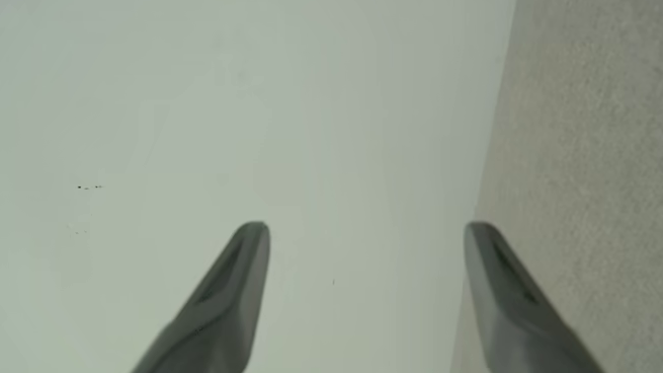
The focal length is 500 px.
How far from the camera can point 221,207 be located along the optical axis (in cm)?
75.6

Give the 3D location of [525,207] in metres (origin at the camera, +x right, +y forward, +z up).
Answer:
(0.130, 0.324, -0.014)

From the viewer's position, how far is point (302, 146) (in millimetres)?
696

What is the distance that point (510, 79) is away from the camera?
1.241 ft

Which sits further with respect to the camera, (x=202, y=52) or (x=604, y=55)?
(x=202, y=52)

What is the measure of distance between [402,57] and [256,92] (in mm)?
192

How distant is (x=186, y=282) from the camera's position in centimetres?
84.0

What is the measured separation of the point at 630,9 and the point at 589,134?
0.198ft

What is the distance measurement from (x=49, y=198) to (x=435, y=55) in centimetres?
59.6

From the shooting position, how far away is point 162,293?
0.863m

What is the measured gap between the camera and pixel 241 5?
594 millimetres

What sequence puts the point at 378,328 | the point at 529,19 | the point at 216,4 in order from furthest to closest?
the point at 378,328
the point at 216,4
the point at 529,19

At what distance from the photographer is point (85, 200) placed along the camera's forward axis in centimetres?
75.8

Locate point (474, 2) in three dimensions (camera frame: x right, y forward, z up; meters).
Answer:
(0.169, 0.583, 0.217)

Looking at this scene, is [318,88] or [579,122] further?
[318,88]

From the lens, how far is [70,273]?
84.1cm

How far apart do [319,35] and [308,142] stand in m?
0.147

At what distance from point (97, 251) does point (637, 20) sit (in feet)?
2.669

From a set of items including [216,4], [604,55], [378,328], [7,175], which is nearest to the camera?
[604,55]

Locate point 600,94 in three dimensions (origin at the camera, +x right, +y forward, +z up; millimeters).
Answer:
(128, 229, 44)

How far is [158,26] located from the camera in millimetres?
612

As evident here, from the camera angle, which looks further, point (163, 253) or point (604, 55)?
point (163, 253)

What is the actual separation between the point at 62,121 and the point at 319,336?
54.9 centimetres
